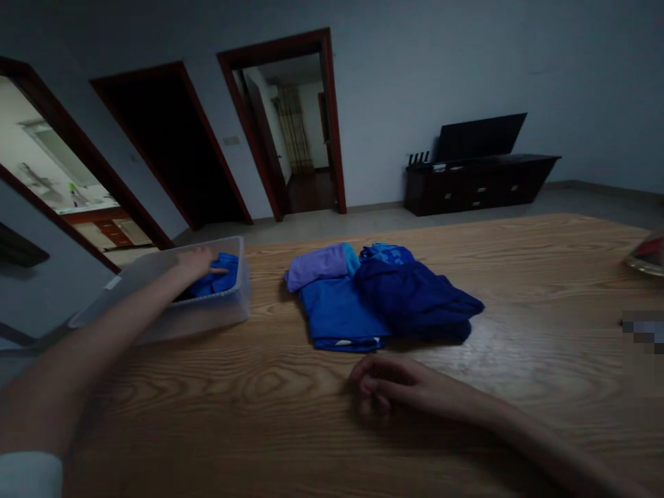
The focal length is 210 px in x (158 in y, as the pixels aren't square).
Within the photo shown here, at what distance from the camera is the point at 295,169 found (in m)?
5.527

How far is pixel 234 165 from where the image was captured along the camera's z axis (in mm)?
2239

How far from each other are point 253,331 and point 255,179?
248.8 centimetres

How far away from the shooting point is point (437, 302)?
38.6 centimetres

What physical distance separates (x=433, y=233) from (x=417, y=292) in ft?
1.530

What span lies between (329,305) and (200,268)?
29.1cm

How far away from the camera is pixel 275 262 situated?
2.211 ft

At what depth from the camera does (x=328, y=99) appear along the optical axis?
1.963 m

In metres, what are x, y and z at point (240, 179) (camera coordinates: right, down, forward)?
(-1.080, -1.094, 2.372)

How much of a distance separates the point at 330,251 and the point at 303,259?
0.079 metres

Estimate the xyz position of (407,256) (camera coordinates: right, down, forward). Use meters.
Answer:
(0.187, 0.026, 0.573)

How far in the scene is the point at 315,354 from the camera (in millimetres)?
378

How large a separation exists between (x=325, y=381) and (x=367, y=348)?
95mm

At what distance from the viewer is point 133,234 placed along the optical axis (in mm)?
2590

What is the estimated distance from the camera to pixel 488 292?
0.501m

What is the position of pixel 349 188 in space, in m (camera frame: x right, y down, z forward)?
(0.195, -0.971, 2.612)

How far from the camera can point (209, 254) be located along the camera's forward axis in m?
0.491

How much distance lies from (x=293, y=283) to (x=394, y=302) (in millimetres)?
225
